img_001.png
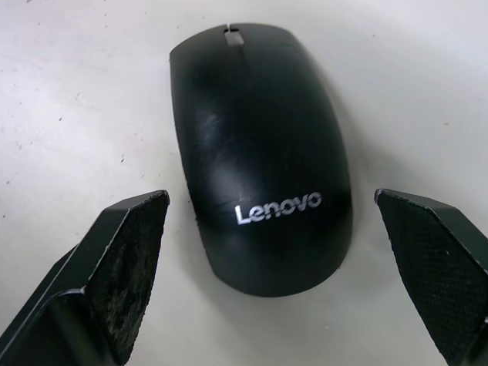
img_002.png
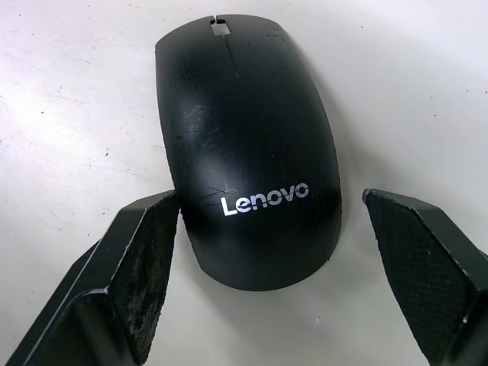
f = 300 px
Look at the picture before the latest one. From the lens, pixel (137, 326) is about 0.073 meters away.
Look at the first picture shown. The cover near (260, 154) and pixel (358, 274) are 0.051 meters apart.
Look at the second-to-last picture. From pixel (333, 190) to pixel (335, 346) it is 0.047 meters.
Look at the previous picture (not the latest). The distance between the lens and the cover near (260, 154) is 0.098 meters.
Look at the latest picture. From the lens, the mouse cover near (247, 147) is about 0.093 meters away.
